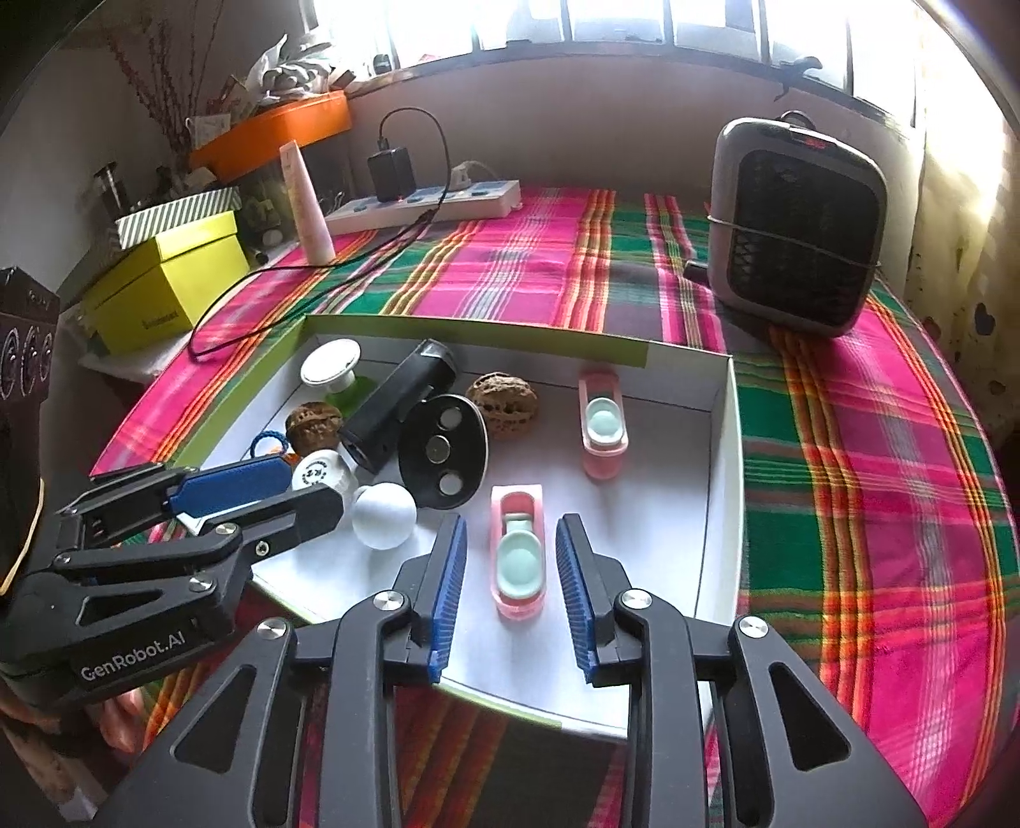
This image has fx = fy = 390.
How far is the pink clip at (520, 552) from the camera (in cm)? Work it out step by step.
Physical span ~ 1.7 cm
Edge pixels: (490, 552), (544, 552)
Span in the image = 544 - 490 = 54 px
Distance = focal length * physical span / span in the image = 390 * 1.7 / 54 = 12.3 cm
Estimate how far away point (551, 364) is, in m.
0.182
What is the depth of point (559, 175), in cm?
48.0
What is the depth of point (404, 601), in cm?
7.8
